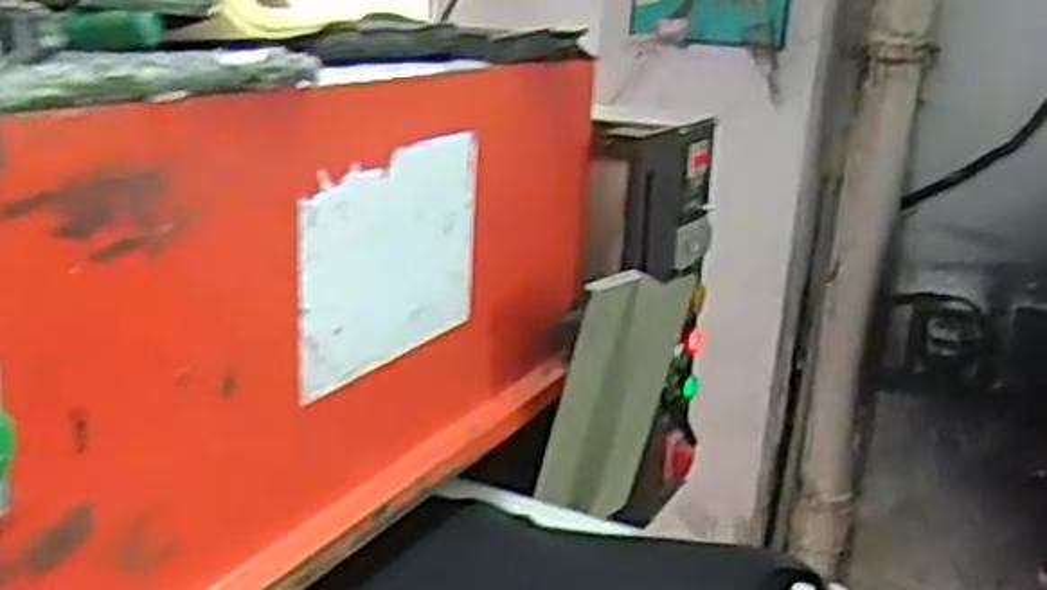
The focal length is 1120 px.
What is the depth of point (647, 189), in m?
1.250
